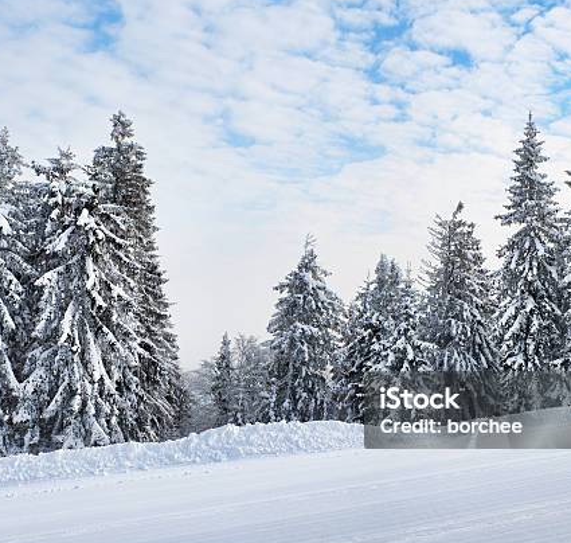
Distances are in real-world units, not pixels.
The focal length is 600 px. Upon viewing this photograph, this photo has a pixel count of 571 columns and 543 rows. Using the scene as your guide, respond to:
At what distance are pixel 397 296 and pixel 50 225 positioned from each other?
16492mm

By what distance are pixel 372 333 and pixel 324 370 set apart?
3.13 meters

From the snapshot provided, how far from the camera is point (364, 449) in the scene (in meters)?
14.2

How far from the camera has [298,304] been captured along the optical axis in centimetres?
3054

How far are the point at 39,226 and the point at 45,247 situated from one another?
231cm

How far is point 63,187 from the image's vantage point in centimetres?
2157

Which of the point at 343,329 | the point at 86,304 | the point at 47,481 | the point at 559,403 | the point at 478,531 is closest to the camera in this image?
the point at 478,531

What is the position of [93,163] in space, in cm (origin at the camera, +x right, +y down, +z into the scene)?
(-828, -466, 2618)

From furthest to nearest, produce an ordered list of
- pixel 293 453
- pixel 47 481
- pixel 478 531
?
pixel 293 453 > pixel 47 481 > pixel 478 531

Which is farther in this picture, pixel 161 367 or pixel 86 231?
pixel 161 367

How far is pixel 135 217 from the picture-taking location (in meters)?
25.8

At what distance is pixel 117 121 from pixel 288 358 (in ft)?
44.5

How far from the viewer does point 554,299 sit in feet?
85.0

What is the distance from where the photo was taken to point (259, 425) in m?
15.1

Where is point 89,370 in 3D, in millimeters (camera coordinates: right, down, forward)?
(-6592, 3325, 20322)

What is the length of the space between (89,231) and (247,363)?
3583 centimetres

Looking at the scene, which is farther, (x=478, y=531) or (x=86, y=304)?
(x=86, y=304)

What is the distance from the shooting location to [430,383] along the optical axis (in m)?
27.2

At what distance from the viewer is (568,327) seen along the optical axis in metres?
25.1

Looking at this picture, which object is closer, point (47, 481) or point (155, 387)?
point (47, 481)

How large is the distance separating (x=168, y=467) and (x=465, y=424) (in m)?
8.69

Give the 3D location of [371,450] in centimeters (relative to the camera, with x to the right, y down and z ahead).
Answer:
(198, 414, 1385)

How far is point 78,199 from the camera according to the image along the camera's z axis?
21.5 meters
